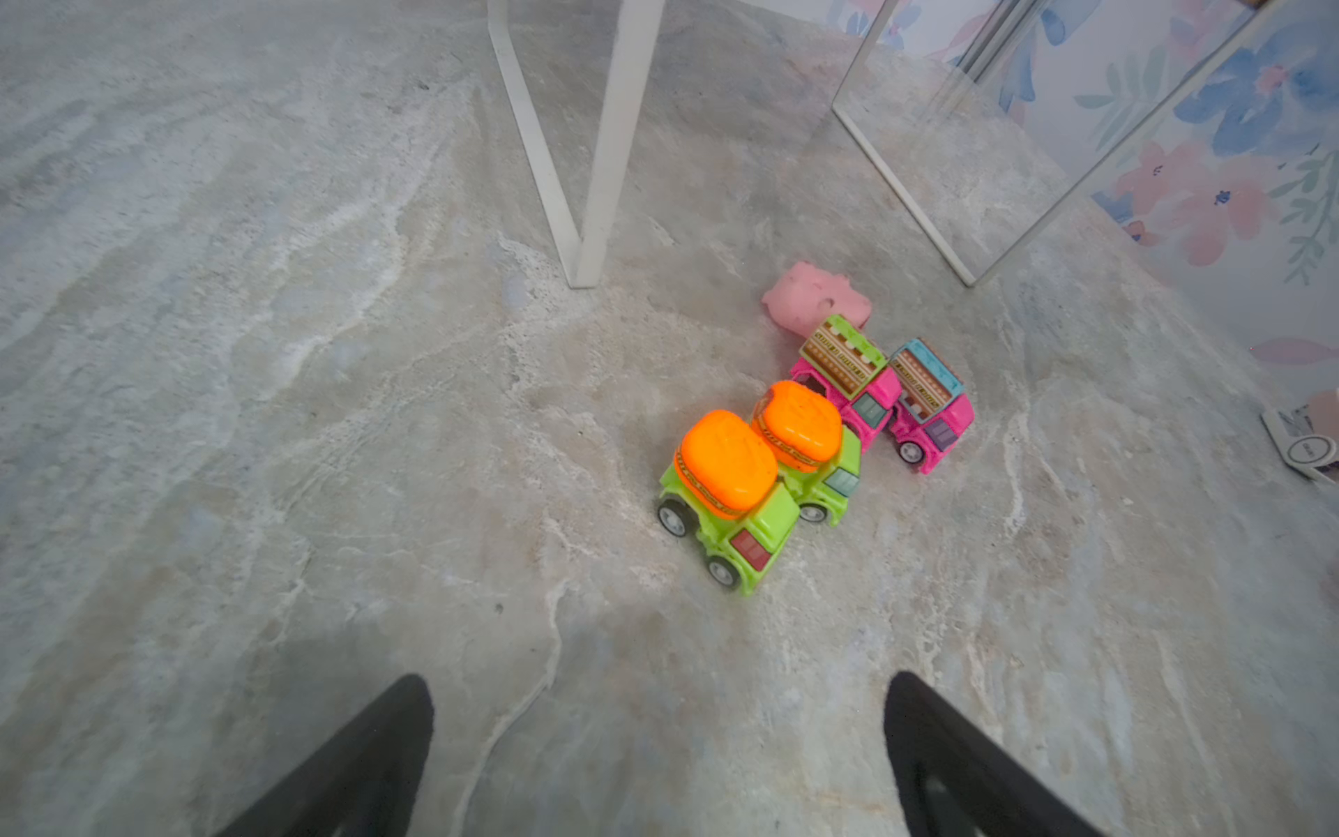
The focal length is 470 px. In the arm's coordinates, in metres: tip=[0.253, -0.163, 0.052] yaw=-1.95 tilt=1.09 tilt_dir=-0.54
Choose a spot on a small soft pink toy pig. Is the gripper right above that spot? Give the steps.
Small soft pink toy pig: pixel (811, 294)
Where the gripper would land: (607, 719)
Gap right in the image ≈ 0.084 m
Gap up in the image ≈ 0.160 m
Image right, in the arm's axes = (cos(yaw), sin(yaw)) = (cos(-1.95), sin(-1.95)) = (-0.370, -0.929)
Image up, in the arm's axes = (-sin(yaw), cos(yaw)) = (0.929, -0.370)
Move = gap right × image right + gap up × image up = 0.084 × (-0.370, -0.929) + 0.160 × (0.929, -0.370) = (0.118, -0.137) m
Goal = tip + move = (0.253, -0.163) + (0.118, -0.137) = (0.371, -0.300) m
Length of the move = √(0.118² + (-0.137)²) = 0.181 m
Lined up (within 0.02 m)? 0.181 ≥ 0.02, so no
